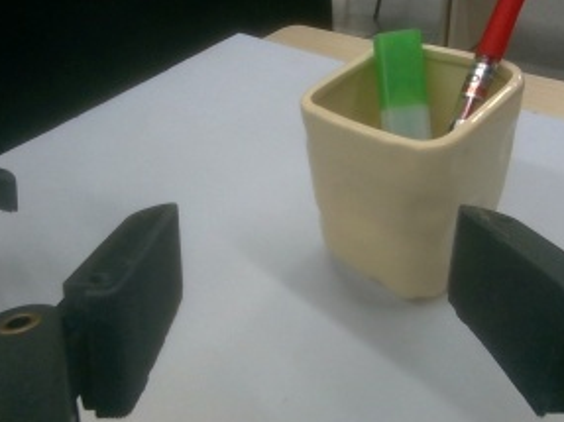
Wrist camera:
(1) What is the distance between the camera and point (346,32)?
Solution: Point (346,32) sits 2095 millimeters from the camera.
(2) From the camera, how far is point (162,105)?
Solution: Along the camera's viewing axis, point (162,105) is 470 millimeters out.
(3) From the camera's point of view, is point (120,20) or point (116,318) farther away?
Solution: Of point (116,318) and point (120,20), the more remote from the camera is point (120,20).
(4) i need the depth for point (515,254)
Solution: In camera coordinates, point (515,254) has a depth of 78 millimeters.
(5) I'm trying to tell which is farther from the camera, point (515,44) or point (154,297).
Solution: Between point (515,44) and point (154,297), the more distant from the lens is point (515,44).
